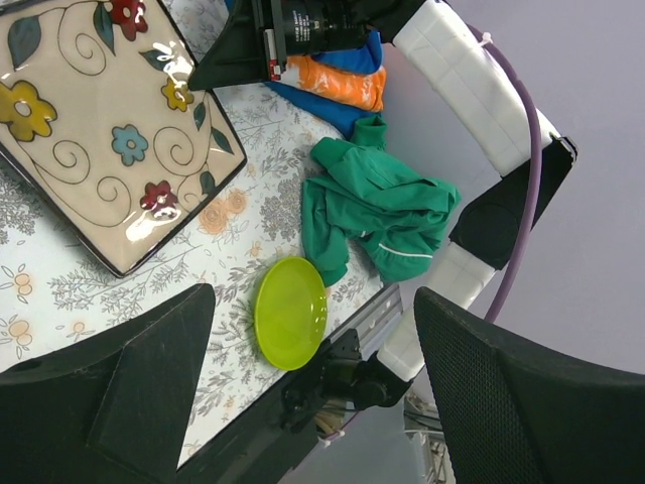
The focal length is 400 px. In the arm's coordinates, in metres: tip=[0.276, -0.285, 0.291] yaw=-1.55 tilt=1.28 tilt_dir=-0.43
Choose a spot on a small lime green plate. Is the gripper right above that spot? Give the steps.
Small lime green plate: at (290, 312)
Going straight down, the gripper lands at: (22, 299)
Gap right in the image ≈ 0.315 m
Gap up in the image ≈ -0.008 m
Image right, in the arm's axes = (cos(yaw), sin(yaw)) = (cos(-1.55), sin(-1.55)) = (0.021, -1.000)
Image up, in the arm's axes = (-sin(yaw), cos(yaw)) = (1.000, 0.021)
Move = gap right × image right + gap up × image up = 0.315 × (0.021, -1.000) + (-0.008) × (1.000, 0.021) = (-0.001, -0.315) m
New position = tip + move = (0.276, -0.285) + (-0.001, -0.315) = (0.275, -0.600) m
Length of the move = √((-0.001)² + (-0.315)²) = 0.315 m
Lined up (within 0.02 m)? 0.315 ≥ 0.02, so no
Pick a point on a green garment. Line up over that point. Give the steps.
Green garment: at (383, 212)
Going straight down, the gripper lands at: (22, 299)
Gap right in the image ≈ 0.392 m
Gap up in the image ≈ 0.135 m
Image right, in the arm's axes = (cos(yaw), sin(yaw)) = (cos(-1.55), sin(-1.55)) = (0.021, -1.000)
Image up, in the arm's axes = (-sin(yaw), cos(yaw)) = (1.000, 0.021)
Move = gap right × image right + gap up × image up = 0.392 × (0.021, -1.000) + 0.135 × (1.000, 0.021) = (0.143, -0.389) m
New position = tip + move = (0.276, -0.285) + (0.143, -0.389) = (0.419, -0.674) m
Length of the move = √(0.143² + (-0.389)²) = 0.414 m
Lined up before the move (within 0.02 m)? 0.414 ≥ 0.02, so no
